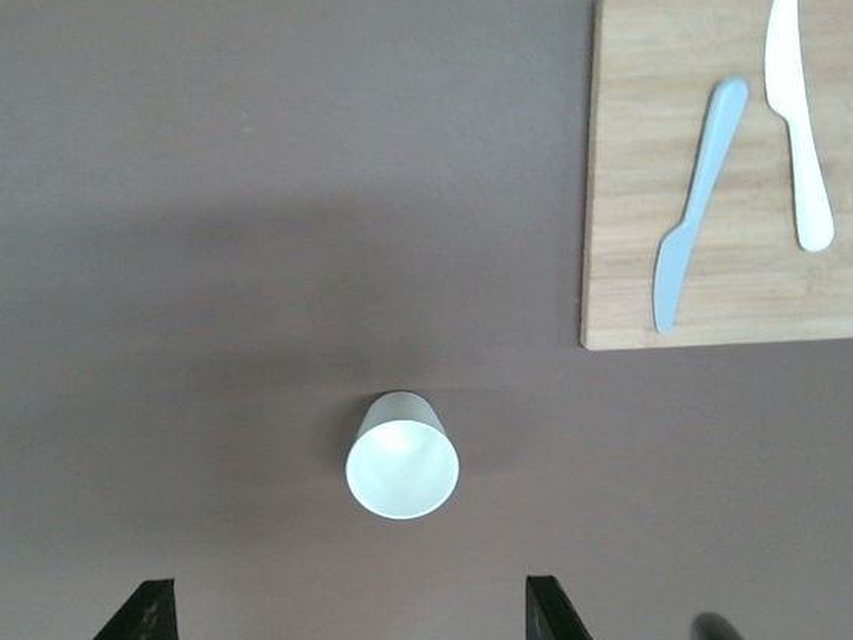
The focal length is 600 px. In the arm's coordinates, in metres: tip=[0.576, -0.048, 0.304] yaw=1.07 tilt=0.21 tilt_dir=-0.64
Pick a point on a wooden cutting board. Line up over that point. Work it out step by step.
Wooden cutting board: pixel (632, 184)
Where the gripper would land: (383, 319)
Gap right in the image ≈ 0.175 m
Gap up in the image ≈ 0.098 m
Image right, in the arm's axes = (cos(yaw), sin(yaw)) = (cos(1.07), sin(1.07)) = (0.480, 0.877)
Image up, in the arm's axes = (-sin(yaw), cos(yaw)) = (-0.877, 0.480)
Move = gap right · image right + gap up · image up = 0.175 · (0.480, 0.877) + 0.098 · (-0.877, 0.480) = (-0.002, 0.201) m
Target = tip + move = (0.576, -0.048) + (-0.002, 0.201) = (0.574, 0.153) m
Distance to move = √((-0.002)² + 0.201²) = 0.201 m
Lined up before moving (within 0.02 m)? 0.201 ≥ 0.02, so no
